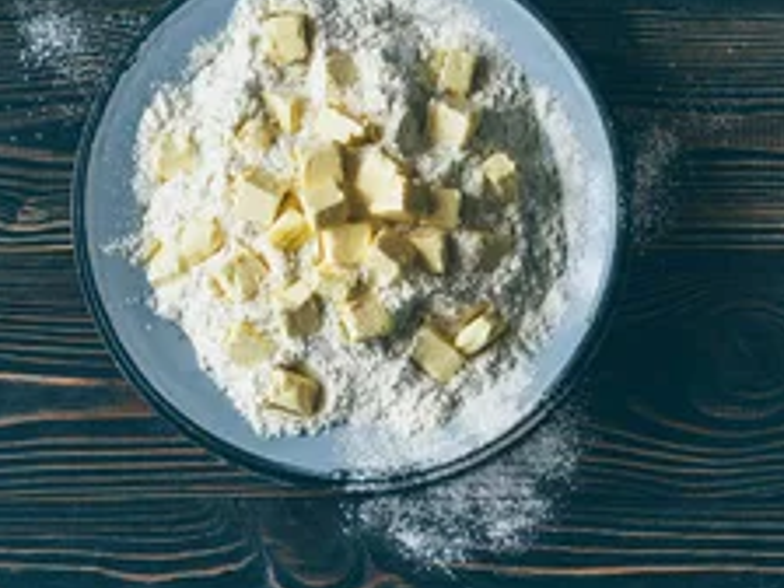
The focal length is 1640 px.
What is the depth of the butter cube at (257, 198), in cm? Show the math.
Edge pixels: (257, 168), (257, 228)
Real size: about 4.4 cm
Size in pixels = 228 - 168 = 60 px
Distance = focal length * real size / size in pixels = 1640 * 4.4 / 60 = 120.3 cm
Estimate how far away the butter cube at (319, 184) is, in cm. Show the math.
Edge pixels: (317, 144), (326, 224)
Real size: about 5.8 cm
Size in pixels = sqrt((326 - 317)^2 + (224 - 144)^2) = 81 px
Distance = focal length * real size / size in pixels = 1640 * 5.8 / 81 = 117.4 cm
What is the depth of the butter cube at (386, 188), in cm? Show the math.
Edge pixels: (377, 148), (378, 219)
Real size: about 5.2 cm
Size in pixels = sqrt((378 - 377)^2 + (219 - 148)^2) = 71 px
Distance = focal length * real size / size in pixels = 1640 * 5.2 / 71 = 120.1 cm
